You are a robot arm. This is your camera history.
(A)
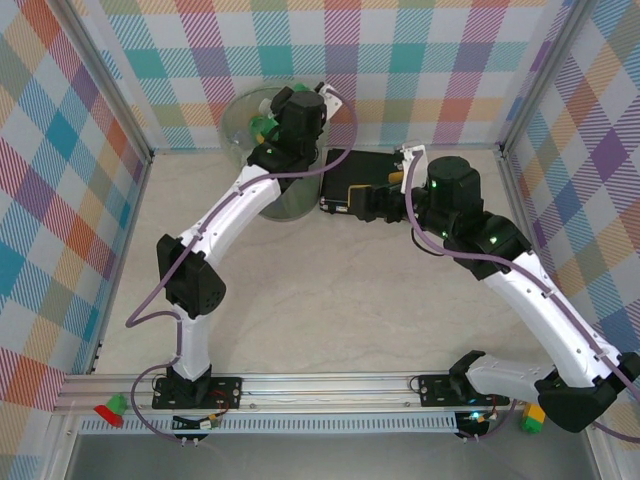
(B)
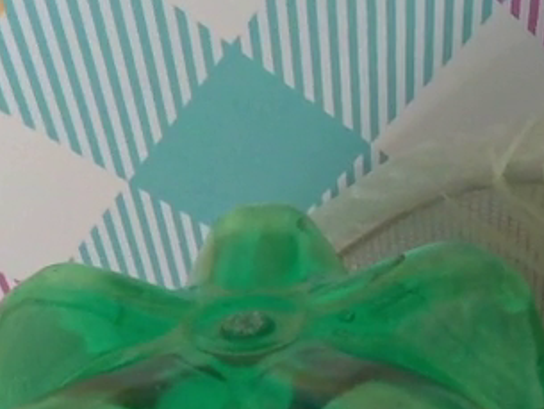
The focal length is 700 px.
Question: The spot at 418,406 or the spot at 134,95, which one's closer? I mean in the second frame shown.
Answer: The spot at 418,406.

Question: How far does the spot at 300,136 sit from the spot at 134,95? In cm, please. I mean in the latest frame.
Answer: ~8.2 centimetres.

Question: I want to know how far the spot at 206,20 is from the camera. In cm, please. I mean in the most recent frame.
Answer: ~31.4 centimetres.

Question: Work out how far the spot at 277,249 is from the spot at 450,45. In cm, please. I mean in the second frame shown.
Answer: ~25.6 centimetres.

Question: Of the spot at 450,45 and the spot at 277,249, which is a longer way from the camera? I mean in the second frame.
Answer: The spot at 450,45.

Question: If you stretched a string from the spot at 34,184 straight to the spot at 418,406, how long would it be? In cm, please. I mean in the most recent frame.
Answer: ~31.7 centimetres.

